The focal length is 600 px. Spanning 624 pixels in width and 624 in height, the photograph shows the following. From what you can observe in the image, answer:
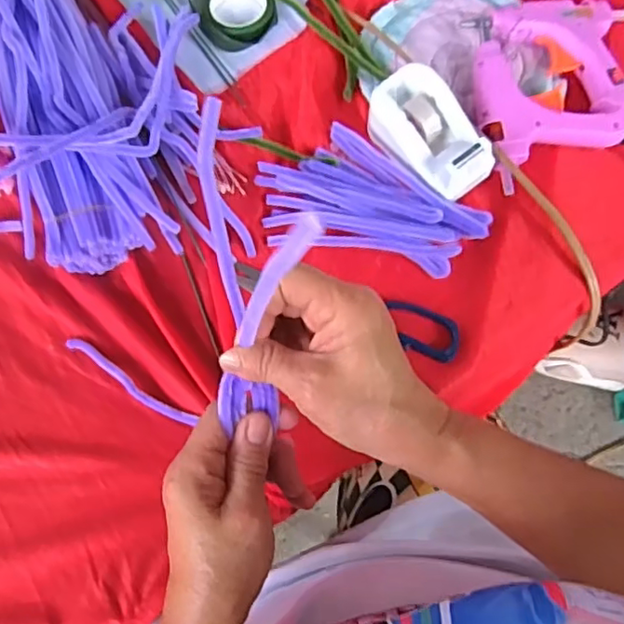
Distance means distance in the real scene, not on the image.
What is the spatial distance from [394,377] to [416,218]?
0.23 metres

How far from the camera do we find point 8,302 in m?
0.44

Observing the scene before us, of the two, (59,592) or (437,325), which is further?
(437,325)

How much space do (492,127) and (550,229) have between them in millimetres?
96

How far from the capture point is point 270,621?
34.3cm

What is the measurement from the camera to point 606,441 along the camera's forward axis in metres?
1.02

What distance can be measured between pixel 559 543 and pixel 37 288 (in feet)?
1.26

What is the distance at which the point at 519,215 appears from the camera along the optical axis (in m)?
0.51

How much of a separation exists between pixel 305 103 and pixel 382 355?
0.32m

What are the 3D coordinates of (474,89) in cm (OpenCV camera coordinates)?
(12.7, -18.0, 54.8)

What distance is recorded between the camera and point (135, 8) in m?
0.52

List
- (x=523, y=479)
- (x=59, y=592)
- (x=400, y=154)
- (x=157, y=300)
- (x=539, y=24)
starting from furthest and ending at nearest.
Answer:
(x=539, y=24), (x=400, y=154), (x=157, y=300), (x=59, y=592), (x=523, y=479)

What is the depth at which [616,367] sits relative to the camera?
0.99m

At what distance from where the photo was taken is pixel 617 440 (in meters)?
1.02

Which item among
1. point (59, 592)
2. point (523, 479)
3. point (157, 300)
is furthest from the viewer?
point (157, 300)

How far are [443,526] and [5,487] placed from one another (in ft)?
1.04

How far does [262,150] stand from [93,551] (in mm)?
344

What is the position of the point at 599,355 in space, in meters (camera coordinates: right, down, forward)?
(0.425, 0.074, 1.001)

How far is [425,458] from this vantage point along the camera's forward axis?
0.29m

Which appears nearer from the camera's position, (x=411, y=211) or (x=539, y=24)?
(x=411, y=211)

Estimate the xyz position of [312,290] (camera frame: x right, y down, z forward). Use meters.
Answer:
(-0.002, -0.009, 0.282)

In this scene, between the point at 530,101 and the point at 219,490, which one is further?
the point at 530,101

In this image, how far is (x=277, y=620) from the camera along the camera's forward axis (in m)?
0.34
